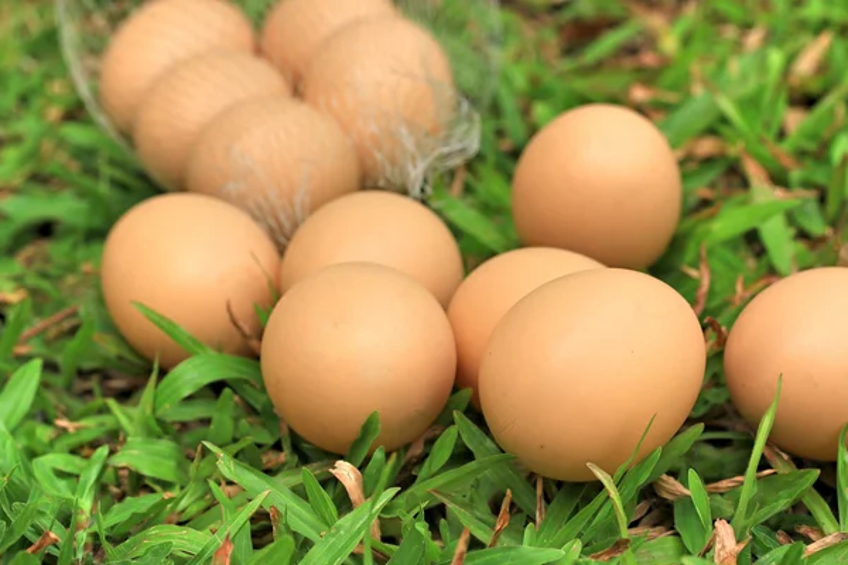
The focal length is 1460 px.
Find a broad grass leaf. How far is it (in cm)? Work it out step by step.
Pixel: (448, 480)
Opposite edges: (390, 506), (510, 455)
Span in the image = sqrt((510 - 390)^2 + (506 - 455)^2) = 130 px
Physical span: about 3.0 cm
Distance from the camera = focal length * physical span / span in the image = 1460 * 3.0 / 130 = 33.7 cm
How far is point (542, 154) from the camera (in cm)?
38.1
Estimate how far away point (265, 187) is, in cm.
39.8
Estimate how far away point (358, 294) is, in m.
0.332
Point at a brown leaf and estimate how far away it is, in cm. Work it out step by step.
Pixel: (354, 489)
Opposite edges: (339, 459), (379, 538)
Span in the image = sqrt((379 - 339)^2 + (538 - 459)^2) = 89 px
Physical span: about 2.0 cm
Distance from the camera = focal length * physical span / span in the image = 1460 * 2.0 / 89 = 32.8 cm
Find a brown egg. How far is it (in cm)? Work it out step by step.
Pixel: (591, 370)
Opposite edges: (492, 432), (693, 311)
Span in the image = sqrt((693 - 492)^2 + (432 - 311)^2) = 235 px
Physical span: about 5.0 cm
Distance from the camera = focal length * physical span / span in the image = 1460 * 5.0 / 235 = 31.1 cm
